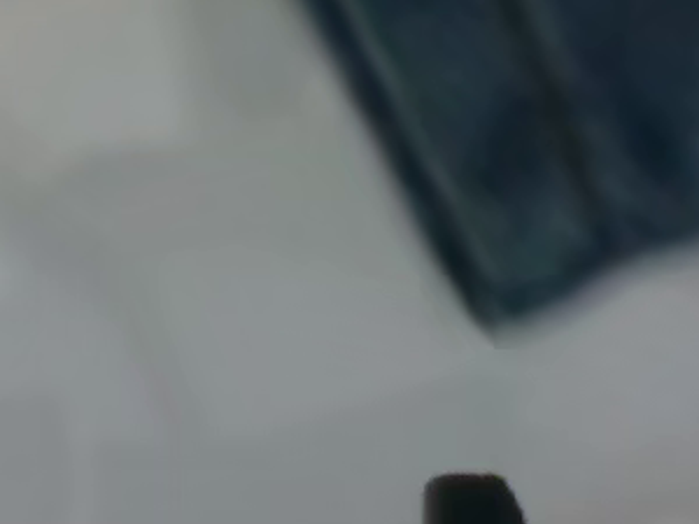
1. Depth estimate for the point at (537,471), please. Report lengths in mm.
151
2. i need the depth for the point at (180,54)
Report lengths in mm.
139
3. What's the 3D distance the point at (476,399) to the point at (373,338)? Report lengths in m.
0.013
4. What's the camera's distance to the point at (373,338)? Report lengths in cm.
14.7
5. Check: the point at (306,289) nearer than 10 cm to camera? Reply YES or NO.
NO
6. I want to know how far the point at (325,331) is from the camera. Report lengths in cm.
14.7
